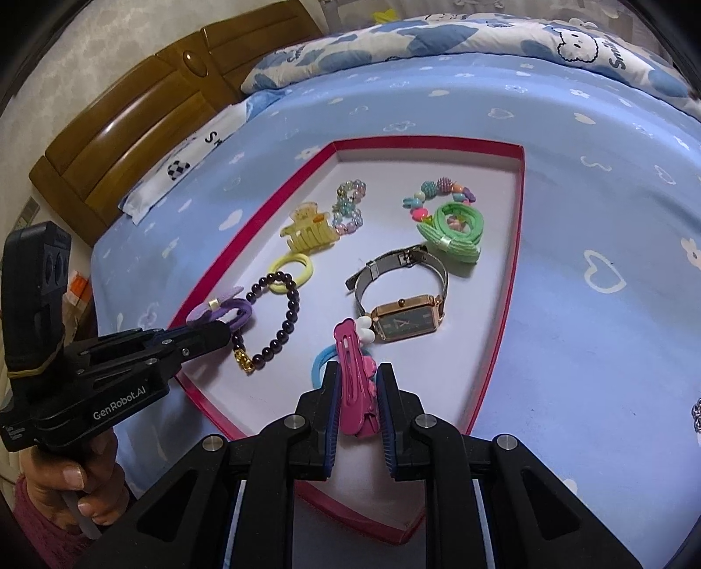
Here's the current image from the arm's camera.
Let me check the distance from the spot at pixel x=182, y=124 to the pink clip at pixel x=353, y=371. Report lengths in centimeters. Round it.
about 130cm
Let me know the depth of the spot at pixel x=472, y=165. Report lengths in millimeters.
about 214mm
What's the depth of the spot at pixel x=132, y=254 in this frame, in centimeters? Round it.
about 43cm
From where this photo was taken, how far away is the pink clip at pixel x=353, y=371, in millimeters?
about 121mm
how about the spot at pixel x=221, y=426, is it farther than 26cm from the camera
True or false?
false
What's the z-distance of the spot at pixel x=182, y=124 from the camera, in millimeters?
about 808mm
